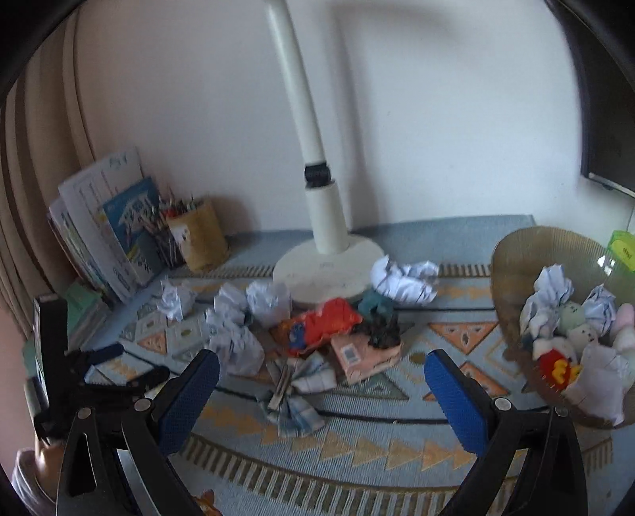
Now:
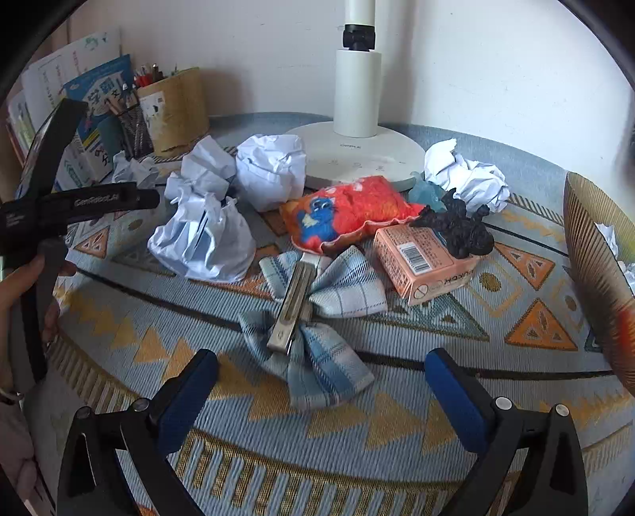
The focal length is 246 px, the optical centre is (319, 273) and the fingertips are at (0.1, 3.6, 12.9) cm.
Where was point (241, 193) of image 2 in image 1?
[253, 316]
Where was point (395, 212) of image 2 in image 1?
[342, 325]
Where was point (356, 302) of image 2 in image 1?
[317, 384]
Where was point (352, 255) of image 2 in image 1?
[315, 356]
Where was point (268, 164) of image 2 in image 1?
[265, 303]
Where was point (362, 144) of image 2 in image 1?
[336, 260]
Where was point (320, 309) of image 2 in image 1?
[297, 388]
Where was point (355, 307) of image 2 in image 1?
[316, 387]
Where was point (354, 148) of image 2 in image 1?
[329, 267]
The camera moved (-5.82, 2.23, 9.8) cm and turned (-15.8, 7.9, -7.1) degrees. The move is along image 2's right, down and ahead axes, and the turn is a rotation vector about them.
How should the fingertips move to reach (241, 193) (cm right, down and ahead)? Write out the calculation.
In image 1: (253, 316)
Lens distortion: too large to triangulate
Depth by eye ≈ 16.0 cm
Right of the camera ≈ -5.5 cm
Down from the camera ≈ -5.6 cm
From the fingertips = (right, down, depth) − fingertips = (-5.5, -5.6, 16.0) − (0.1, 3.6, 12.9) = (-5.6, -9.2, 3.1) cm
Between the fingers? no
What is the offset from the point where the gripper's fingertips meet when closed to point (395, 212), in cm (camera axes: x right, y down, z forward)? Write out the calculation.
In image 1: (342, 325)
Lens distortion: small
Corrected for the turn = (342, 325) rotated by (15.8, -7.9, 7.1) degrees = (305, 257)
Disparity in x = 305 − 395 = -90 px
Pixels from centre = 305 − 319 = -14 px
Depth = (focal length × move right − pixels from centre × move ahead) ÷ disparity = (246 × (-5.82) − (-14) × 9.8) ÷ (-90) = (-1431.72 − (-137.2)) ÷ (-90) = -1294.52 ÷ (-90) = 14.4 cm
Right of the camera ≈ 4.7 cm
Down from the camera ≈ -3.8 cm
From the fingertips = (right, down, depth) − fingertips = (4.7, -3.8, 14.4) − (0.1, 3.6, 12.9) = (4.6, -7.4, 1.5) cm
Between the fingers? no
